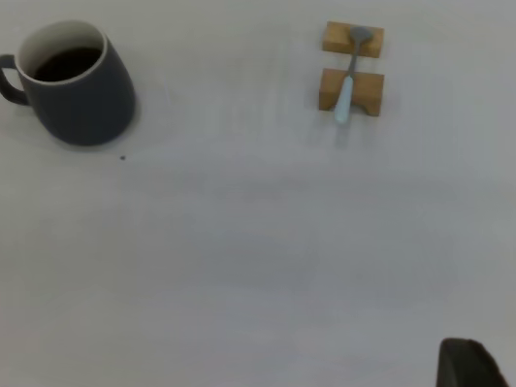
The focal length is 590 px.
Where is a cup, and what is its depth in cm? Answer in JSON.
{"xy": [80, 93], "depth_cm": 51.3}
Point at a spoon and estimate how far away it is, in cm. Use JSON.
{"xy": [345, 97], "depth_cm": 56.0}
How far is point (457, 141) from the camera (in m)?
0.566
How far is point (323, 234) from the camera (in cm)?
52.0
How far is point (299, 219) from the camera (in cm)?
52.8
